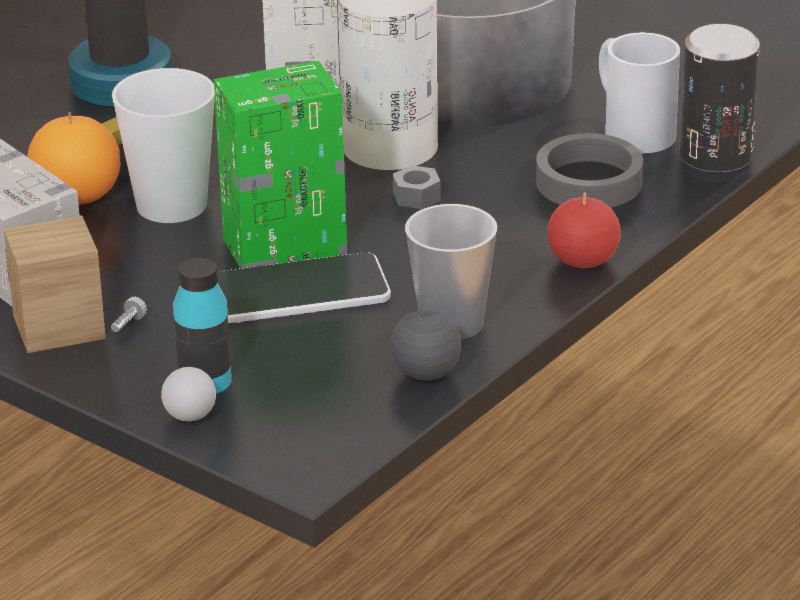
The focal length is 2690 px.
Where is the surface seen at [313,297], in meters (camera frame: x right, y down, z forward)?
(-0.073, -0.002, 2.253)

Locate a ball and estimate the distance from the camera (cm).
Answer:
(425, 345), 212.5 cm

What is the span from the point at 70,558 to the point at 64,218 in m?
1.171

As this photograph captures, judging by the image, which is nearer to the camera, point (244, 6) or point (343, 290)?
point (343, 290)

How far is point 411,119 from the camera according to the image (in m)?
2.426

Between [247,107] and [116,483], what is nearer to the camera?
[247,107]

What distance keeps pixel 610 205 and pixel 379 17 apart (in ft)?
0.864

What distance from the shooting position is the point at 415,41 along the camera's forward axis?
7.829ft

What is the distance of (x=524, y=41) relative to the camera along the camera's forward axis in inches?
97.49

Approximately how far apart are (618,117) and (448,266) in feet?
1.199

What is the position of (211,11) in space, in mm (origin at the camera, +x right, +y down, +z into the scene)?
(-191, -292, 2725)

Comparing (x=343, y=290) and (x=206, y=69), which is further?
(x=206, y=69)

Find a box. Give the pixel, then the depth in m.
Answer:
(281, 165), 2.257 m

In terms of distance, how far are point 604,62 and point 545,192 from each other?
0.584ft

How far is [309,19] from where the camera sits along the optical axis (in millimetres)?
2450

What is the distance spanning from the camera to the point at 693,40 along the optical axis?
238.9 centimetres

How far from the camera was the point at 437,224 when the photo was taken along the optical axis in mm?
2216

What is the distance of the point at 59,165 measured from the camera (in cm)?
235.6

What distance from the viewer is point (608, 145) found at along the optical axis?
8.007 ft
